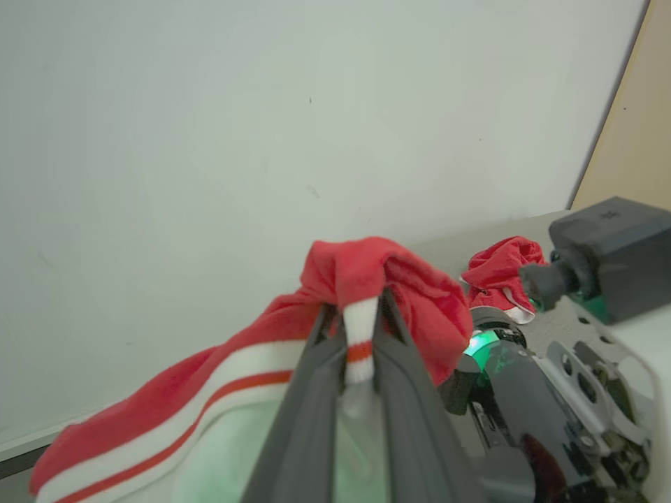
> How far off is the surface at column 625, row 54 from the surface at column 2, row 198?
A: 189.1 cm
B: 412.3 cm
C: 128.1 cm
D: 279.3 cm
A
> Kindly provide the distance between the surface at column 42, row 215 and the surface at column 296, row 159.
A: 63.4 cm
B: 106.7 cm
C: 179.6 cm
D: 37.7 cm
D
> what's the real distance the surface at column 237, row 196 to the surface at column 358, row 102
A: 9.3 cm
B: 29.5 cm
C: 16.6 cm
B
